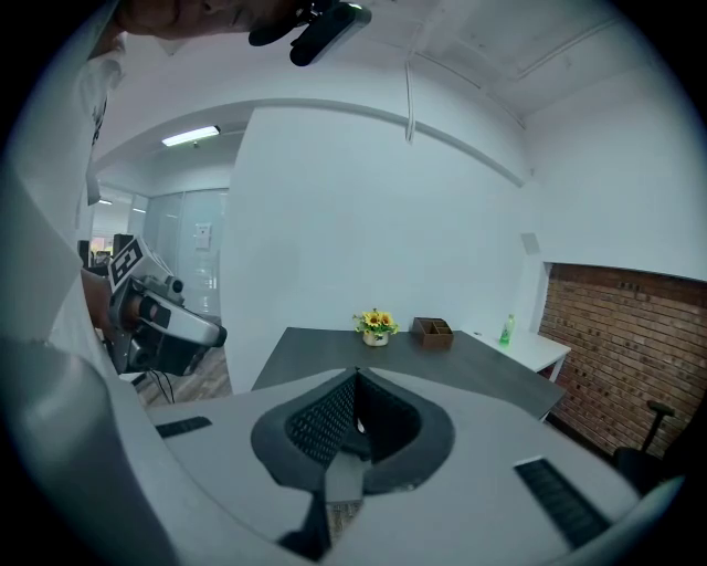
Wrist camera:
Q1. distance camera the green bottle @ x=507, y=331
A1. 0.815 metres

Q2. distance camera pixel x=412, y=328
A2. 1.003 metres

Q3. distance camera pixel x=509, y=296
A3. 1.163 metres

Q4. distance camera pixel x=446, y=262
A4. 1.009 metres

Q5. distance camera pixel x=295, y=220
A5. 0.839 metres

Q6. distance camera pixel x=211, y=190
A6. 2.253 metres

